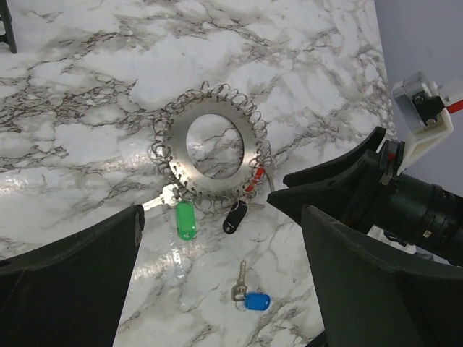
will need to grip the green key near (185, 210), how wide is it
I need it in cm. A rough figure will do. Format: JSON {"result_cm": 2}
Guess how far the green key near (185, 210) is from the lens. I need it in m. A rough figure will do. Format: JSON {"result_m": 0.33}
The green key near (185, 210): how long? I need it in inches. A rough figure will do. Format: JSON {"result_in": 2}
